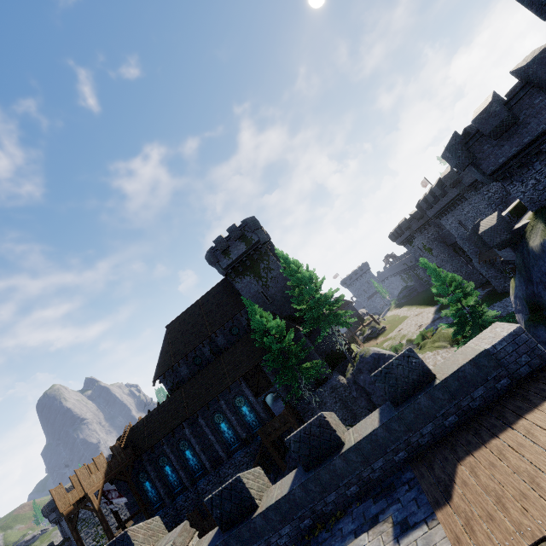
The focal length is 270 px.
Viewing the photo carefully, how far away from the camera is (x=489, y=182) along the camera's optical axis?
18.0 meters

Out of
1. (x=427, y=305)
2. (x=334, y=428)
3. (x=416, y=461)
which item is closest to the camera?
(x=416, y=461)

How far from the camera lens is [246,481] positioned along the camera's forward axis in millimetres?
7805

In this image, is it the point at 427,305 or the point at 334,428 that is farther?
the point at 427,305

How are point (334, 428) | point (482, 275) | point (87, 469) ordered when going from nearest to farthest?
1. point (334, 428)
2. point (87, 469)
3. point (482, 275)

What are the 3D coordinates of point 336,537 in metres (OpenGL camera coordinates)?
(1.46, -6.08, -6.26)

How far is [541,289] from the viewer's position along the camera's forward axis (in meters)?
16.3

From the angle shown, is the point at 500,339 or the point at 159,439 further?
the point at 159,439

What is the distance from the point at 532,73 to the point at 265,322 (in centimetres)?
2412

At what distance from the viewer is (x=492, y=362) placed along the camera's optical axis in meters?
6.62

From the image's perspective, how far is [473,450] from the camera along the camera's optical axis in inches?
225

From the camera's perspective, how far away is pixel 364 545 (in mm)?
5570

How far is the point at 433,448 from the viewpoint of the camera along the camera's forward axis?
21.5ft

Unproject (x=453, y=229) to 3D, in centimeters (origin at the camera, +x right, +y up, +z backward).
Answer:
(2673, 651, -4044)

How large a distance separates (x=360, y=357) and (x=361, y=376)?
168cm

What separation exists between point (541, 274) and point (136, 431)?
40.1m

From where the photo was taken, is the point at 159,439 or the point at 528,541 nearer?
the point at 528,541

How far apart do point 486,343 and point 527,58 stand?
1661 cm

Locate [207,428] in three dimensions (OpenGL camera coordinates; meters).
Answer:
(-6.90, -16.45, -28.84)

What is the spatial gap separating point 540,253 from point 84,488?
125ft

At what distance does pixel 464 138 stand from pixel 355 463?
20.2 meters

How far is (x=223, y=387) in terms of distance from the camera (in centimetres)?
2900

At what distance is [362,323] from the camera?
64562 millimetres
